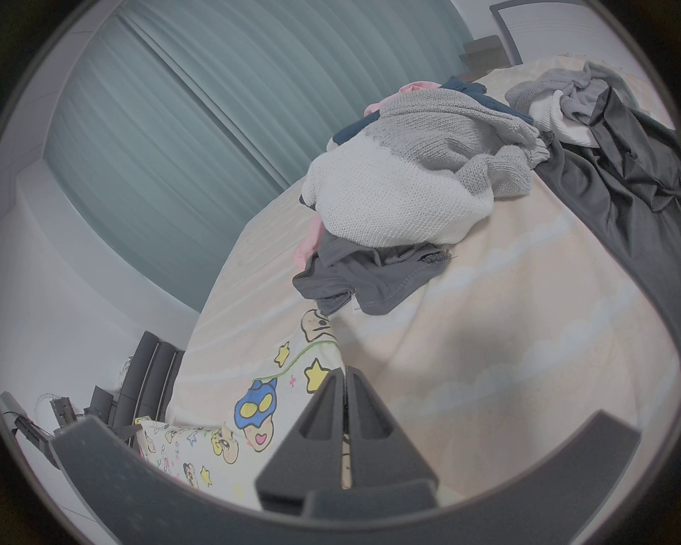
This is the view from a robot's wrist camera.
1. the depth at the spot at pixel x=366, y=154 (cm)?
Roughly 12 cm
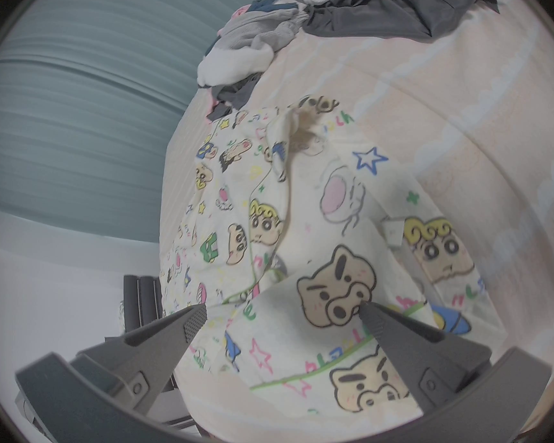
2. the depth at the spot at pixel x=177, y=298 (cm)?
Roughly 31 cm
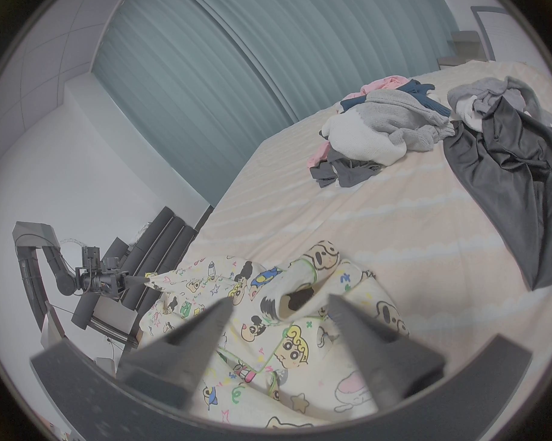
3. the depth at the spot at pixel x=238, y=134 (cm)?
Roughly 140 cm
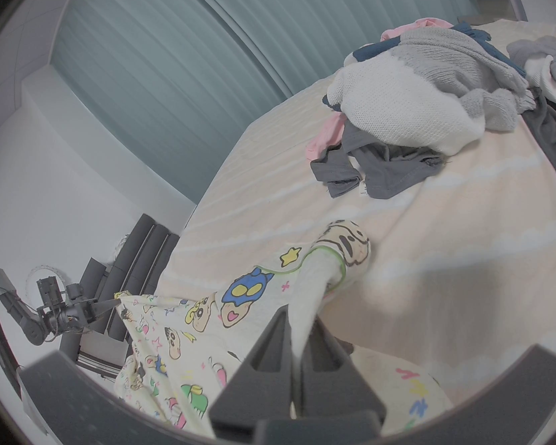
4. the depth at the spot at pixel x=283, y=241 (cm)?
Roughly 21 cm
